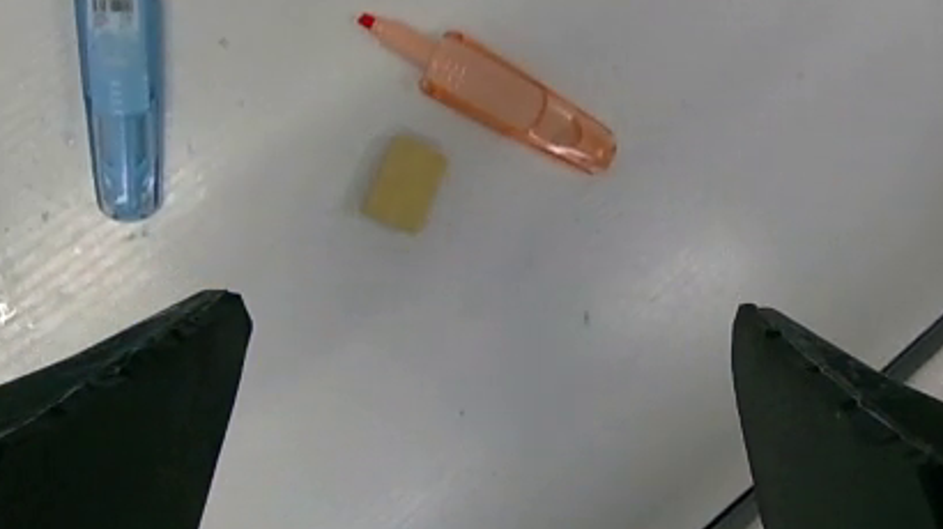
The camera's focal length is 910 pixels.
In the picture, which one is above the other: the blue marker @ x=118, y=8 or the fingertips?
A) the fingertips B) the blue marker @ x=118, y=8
B) the blue marker @ x=118, y=8
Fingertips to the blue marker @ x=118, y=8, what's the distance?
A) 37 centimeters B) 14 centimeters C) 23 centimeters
C) 23 centimeters
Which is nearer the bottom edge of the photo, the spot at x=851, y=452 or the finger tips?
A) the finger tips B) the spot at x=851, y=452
B) the spot at x=851, y=452
